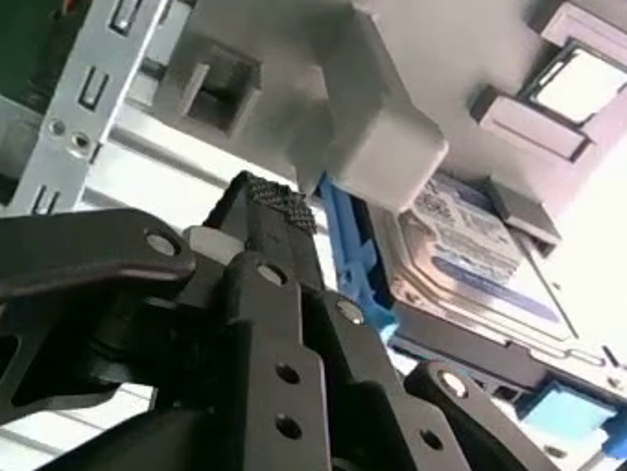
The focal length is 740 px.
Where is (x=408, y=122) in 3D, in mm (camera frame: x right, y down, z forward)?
(28, -34, 227)

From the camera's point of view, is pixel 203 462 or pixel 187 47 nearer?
pixel 203 462

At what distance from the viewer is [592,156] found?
39.0cm

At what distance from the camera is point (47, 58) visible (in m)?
0.231

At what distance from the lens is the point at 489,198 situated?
15.22 inches

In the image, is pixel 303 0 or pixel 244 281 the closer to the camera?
pixel 244 281

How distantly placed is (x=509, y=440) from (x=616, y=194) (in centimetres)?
33.6

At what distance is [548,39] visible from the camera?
13.72 inches

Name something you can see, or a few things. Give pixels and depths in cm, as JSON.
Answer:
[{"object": "disk", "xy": [485, 276], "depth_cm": 29.6}]

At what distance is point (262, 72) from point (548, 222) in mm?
159

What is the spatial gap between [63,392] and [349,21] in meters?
0.270

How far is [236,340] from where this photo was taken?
0.096 metres

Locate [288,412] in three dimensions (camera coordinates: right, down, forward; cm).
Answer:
(-0.3, 2.1, 8.5)

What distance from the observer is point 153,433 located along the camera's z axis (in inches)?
3.21

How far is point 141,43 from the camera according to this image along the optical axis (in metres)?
0.177

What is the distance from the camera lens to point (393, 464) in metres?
0.090

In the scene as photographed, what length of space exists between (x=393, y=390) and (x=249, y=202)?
5.9 centimetres

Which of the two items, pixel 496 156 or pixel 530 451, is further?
pixel 496 156
